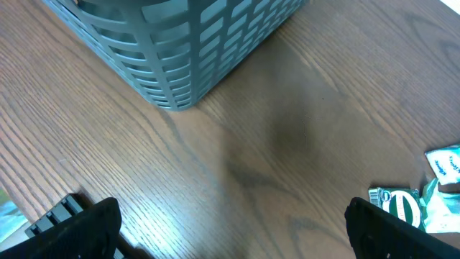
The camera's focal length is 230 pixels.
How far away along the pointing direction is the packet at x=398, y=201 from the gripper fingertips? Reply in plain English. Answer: The along-axis distance from the fingertips to the packet at x=398, y=201 works out to 0.180 m.
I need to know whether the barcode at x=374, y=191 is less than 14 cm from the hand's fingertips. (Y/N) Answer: N
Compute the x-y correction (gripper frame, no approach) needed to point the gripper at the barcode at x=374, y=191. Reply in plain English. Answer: Aligning the claw with the barcode at x=374, y=191 in gripper coordinates takes 0.209 m right and 0.156 m down.
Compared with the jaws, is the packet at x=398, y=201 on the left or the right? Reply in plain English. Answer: The packet at x=398, y=201 lies to the gripper's right.
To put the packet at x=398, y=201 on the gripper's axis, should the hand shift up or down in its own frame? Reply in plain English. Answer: In the gripper's frame, the vertical direction toward the packet at x=398, y=201 is down.
